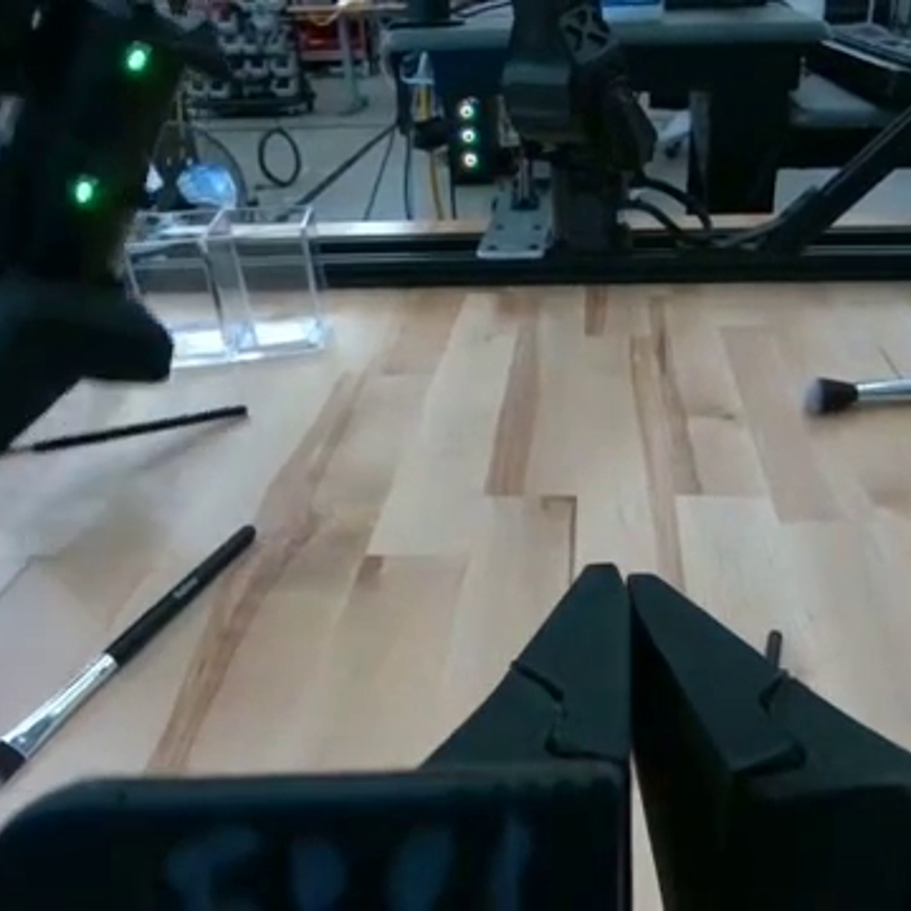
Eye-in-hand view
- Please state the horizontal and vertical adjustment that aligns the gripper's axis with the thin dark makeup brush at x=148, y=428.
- 0.230 meters to the left and 0.075 meters down.
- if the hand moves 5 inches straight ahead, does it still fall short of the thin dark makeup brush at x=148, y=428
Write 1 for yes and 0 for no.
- 1
